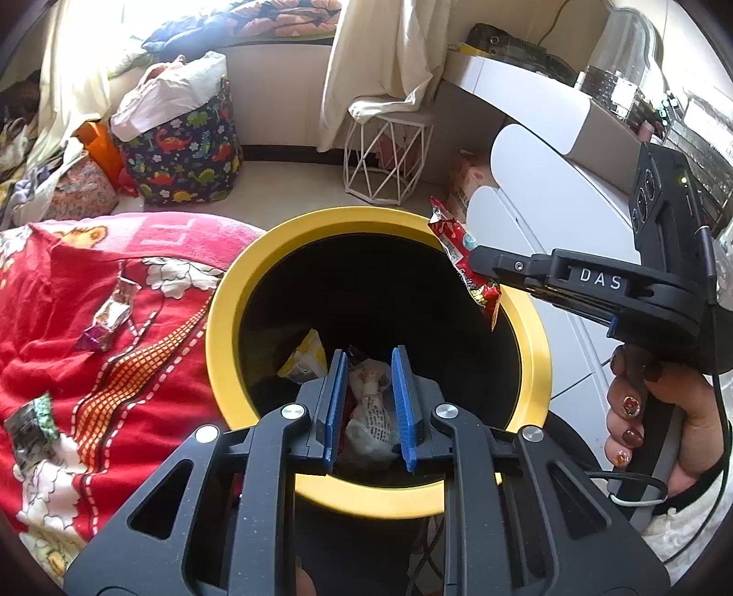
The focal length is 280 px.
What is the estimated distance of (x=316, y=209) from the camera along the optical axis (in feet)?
3.703

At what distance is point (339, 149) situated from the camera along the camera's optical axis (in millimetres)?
1277

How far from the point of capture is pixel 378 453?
10.91 inches

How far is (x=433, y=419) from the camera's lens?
0.077m

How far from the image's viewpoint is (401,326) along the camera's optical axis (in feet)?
1.214

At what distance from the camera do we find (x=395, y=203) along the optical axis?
1.197 meters

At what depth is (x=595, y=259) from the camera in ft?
0.299

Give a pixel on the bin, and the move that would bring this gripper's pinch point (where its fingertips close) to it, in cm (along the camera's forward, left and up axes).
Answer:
(220,321), offset (4.3, 9.9, 1.5)

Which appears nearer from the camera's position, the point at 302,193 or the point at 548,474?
the point at 548,474

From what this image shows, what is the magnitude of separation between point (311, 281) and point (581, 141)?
536mm

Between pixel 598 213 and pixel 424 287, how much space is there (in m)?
0.338

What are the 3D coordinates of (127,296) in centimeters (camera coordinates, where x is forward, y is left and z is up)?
(17.9, 20.6, -0.4)

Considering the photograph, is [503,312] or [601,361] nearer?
[503,312]

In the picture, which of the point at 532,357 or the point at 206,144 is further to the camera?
the point at 206,144

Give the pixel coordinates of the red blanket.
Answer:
[55,357]

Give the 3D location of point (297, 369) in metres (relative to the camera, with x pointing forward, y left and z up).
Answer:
(0.320, 0.082, -0.091)

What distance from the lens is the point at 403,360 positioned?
0.354ft

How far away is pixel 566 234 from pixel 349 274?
15.97 inches

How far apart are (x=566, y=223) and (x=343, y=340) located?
17.52 inches
